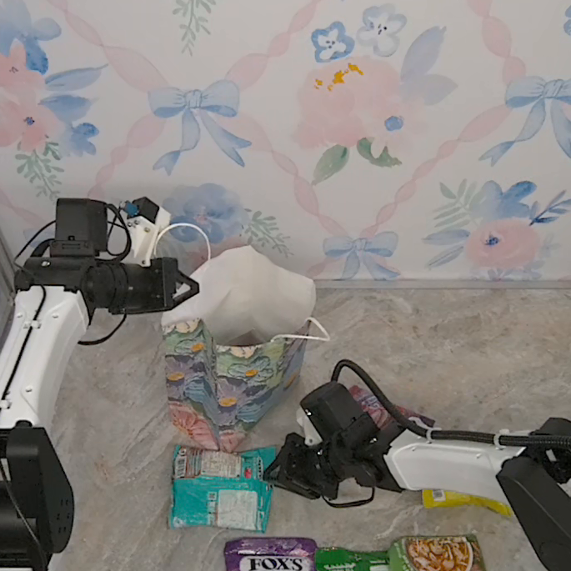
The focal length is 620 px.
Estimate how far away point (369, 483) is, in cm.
73.4
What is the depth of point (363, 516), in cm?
93.2
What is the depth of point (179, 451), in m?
0.963
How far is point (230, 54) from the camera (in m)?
0.932
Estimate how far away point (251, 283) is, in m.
0.916
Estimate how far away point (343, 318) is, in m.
1.190
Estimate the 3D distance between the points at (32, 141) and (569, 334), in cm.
101.2
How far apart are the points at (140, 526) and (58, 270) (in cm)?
43.7
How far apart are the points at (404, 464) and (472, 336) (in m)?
0.541
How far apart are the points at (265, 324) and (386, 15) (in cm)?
49.1
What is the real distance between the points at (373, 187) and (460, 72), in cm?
23.3
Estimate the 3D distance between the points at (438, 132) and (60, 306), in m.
0.702
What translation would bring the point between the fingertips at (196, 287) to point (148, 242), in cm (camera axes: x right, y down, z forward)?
-5.1, -5.0, -8.2
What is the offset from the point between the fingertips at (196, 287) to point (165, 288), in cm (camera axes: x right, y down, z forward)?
-2.5, 1.2, -10.8
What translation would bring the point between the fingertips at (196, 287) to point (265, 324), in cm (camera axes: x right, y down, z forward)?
9.6, 4.7, 15.0
